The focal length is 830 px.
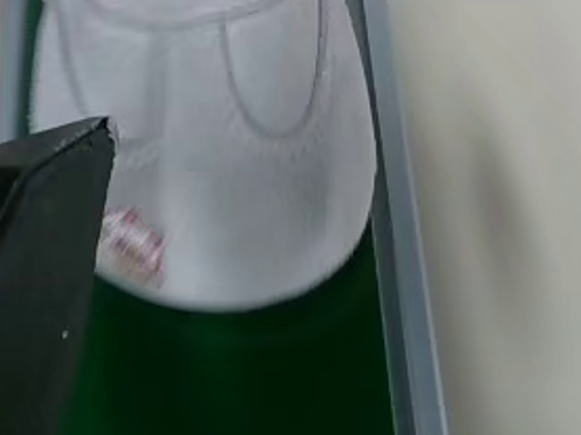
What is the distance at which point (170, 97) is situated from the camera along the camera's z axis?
0.149m

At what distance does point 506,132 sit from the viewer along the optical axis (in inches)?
9.32

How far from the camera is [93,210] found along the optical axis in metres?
0.095

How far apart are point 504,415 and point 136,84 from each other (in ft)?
0.417

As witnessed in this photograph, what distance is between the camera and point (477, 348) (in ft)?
0.721

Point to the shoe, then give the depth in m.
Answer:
(207, 1), 0.147 m

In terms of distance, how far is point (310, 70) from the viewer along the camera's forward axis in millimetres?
148

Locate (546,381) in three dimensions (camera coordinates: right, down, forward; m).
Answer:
(0.065, 0.042, 0.216)

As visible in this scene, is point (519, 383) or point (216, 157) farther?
point (519, 383)

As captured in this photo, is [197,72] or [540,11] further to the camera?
[540,11]

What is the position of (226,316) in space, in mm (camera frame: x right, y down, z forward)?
(-13, 20, 171)

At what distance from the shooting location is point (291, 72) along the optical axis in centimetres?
14.8

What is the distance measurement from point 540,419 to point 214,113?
122 mm

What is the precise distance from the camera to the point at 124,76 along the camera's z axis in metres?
0.152

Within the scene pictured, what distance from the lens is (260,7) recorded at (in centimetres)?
14.7

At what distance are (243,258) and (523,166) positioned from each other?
0.348ft
